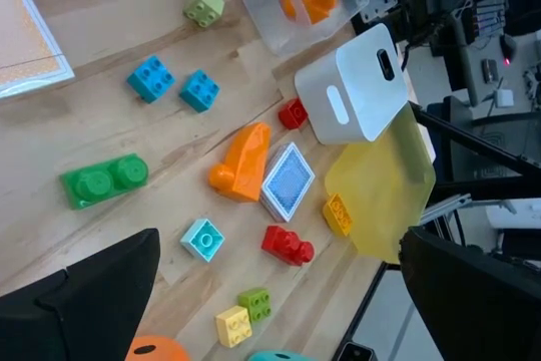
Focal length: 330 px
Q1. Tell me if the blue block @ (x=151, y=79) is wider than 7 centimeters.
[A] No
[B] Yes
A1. [A]

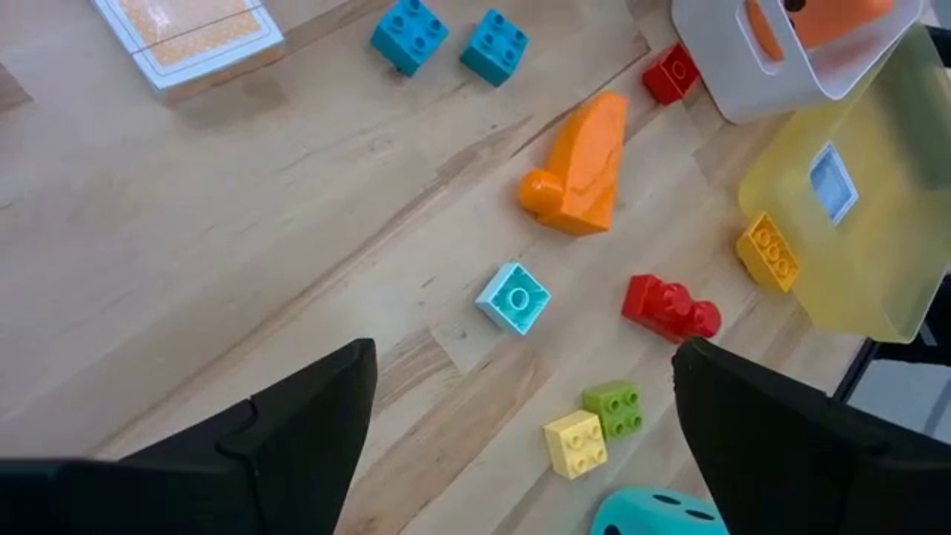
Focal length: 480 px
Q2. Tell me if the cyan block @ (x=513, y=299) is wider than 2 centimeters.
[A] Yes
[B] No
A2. [A]

